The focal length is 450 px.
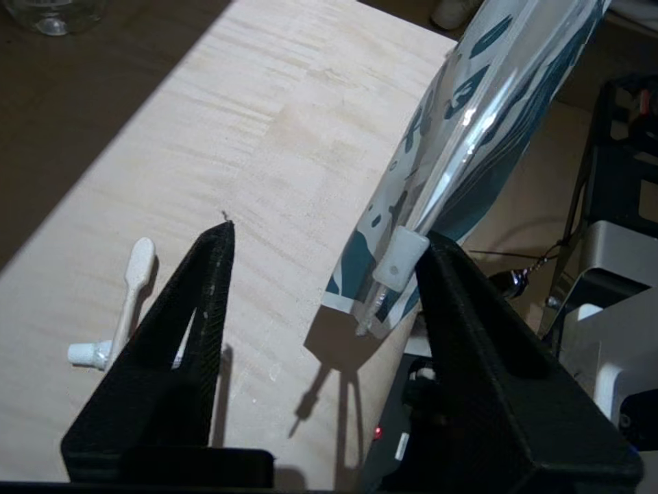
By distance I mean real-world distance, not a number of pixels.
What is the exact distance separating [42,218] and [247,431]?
157 mm

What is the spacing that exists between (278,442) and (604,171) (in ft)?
1.359

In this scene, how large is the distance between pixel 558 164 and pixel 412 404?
0.922 meters

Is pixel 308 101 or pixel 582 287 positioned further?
pixel 582 287

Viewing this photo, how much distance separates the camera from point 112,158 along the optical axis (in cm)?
25.3

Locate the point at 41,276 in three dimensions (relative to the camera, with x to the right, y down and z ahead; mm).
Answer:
(-146, 15, 215)

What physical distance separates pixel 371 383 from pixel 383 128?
16.4 centimetres

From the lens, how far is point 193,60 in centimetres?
29.7

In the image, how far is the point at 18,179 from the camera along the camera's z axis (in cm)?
23.6

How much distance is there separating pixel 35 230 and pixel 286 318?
14.2 centimetres

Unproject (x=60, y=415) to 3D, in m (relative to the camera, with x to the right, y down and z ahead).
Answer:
(-0.121, 0.076, 0.189)

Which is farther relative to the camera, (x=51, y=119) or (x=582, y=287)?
(x=582, y=287)

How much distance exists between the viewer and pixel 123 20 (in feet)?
0.995

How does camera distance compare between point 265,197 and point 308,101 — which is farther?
point 308,101

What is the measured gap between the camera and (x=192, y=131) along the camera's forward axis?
0.272 meters

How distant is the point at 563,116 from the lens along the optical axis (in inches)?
55.83

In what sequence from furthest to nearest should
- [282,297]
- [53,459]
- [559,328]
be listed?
[559,328] → [282,297] → [53,459]

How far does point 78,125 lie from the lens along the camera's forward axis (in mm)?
259

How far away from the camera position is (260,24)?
0.325 metres

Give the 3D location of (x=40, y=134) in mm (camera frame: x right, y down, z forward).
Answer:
(-171, -67, 252)

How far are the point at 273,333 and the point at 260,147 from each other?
0.117m

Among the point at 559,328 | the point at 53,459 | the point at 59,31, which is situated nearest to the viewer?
the point at 53,459

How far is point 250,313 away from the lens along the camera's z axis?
227 mm
